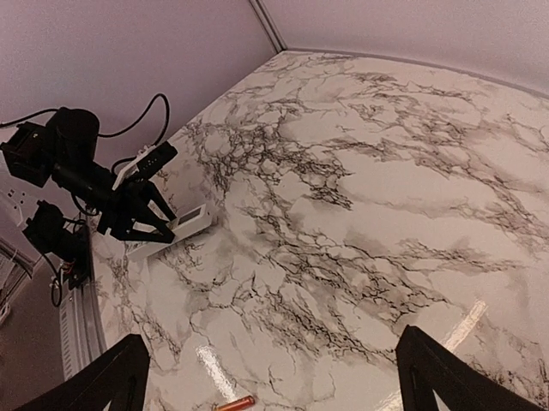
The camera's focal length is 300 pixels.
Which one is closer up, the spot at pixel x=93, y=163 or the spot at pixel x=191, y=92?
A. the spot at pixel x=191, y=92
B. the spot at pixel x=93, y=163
B
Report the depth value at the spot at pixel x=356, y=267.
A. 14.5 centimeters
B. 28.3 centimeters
B
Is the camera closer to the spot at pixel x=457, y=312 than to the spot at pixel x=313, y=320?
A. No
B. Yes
B
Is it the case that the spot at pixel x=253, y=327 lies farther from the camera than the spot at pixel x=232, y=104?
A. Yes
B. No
B
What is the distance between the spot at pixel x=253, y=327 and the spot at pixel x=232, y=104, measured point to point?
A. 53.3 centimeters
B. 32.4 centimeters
A
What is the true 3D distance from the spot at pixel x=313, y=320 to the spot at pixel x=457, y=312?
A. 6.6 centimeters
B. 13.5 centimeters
B
